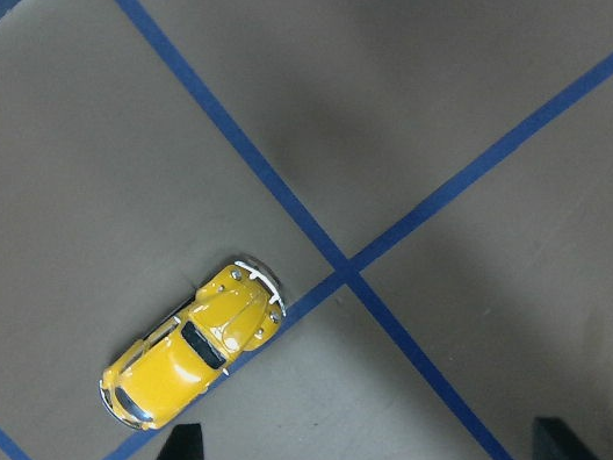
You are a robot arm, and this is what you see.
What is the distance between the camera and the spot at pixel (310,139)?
Approx. 31.2 centimetres
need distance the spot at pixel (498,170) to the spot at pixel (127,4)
Approx. 23.0 centimetres
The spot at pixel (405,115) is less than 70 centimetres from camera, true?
Yes
